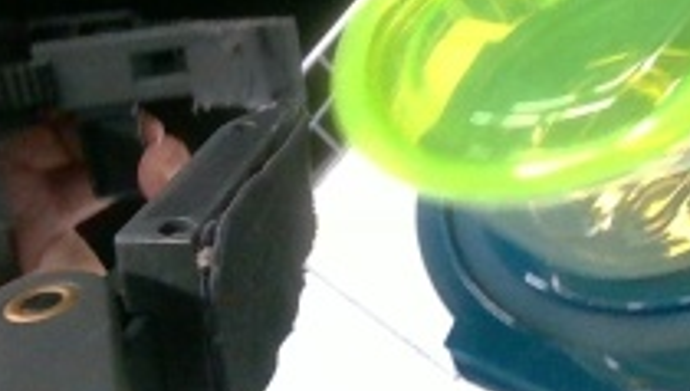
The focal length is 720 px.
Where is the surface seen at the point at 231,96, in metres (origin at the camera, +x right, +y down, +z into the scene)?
(-0.031, -0.028, 0.209)

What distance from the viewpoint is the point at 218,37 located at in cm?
20.3

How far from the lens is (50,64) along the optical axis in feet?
0.705

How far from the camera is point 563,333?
0.177 metres

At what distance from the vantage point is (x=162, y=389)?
0.077 metres

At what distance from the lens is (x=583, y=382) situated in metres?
0.171

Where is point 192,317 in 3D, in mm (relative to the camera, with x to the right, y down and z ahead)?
(-15, 12, 76)

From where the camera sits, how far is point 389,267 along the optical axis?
1.948 feet

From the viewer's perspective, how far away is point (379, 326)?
563 millimetres

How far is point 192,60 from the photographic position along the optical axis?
0.689 ft

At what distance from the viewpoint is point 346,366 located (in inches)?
22.06

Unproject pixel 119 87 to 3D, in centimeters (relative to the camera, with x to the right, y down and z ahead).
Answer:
(-6.3, -3.1, 21.3)
